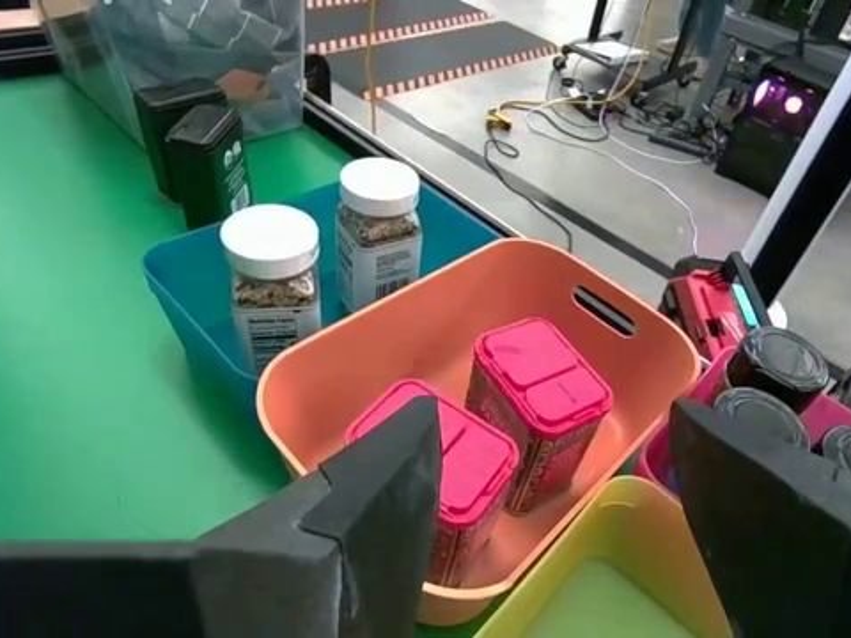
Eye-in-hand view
Question: For avoiding the orange tray located at (x=405, y=339), which lateral direction is correct for the gripper?
Answer: Right

Question: In the camera view, which horizontal direction from the blue bin located at (x=185, y=263) is the gripper in?
Answer: Right

Question: Toward the blue bin located at (x=185, y=263): must the yellow bin located at (x=617, y=583) shift left or right in the frame?
Answer: Left

Question: Which vertical direction, in this photo, should the gripper move to close the distance between itself and the yellow bin located at (x=617, y=583)?
Answer: Down

Question: To get to the yellow bin located at (x=617, y=583), what vertical direction in the photo does the orange tray located at (x=405, y=339) need to move in?
Answer: Down

